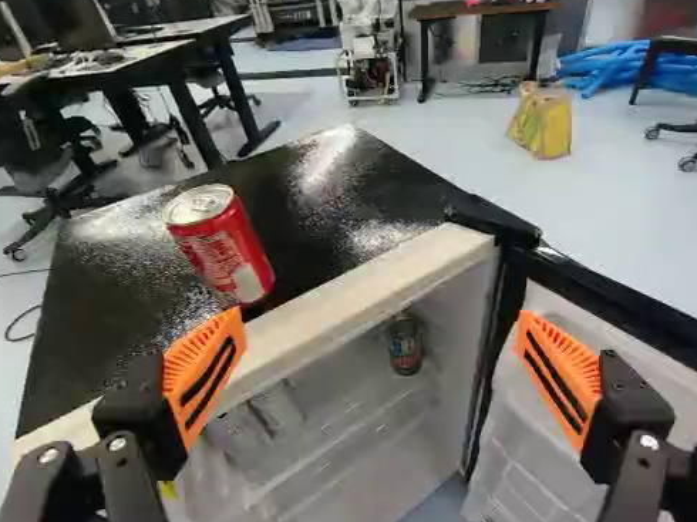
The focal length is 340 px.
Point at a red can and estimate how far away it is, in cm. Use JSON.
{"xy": [221, 245], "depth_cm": 26.7}
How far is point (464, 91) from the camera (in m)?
3.02
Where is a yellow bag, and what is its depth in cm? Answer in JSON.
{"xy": [541, 123], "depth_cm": 193.4}
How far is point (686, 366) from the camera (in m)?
0.26
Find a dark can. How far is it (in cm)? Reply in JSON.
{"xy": [406, 344], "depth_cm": 60.3}
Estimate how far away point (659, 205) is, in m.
1.59
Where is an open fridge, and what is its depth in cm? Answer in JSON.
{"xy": [381, 270], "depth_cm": 33.4}
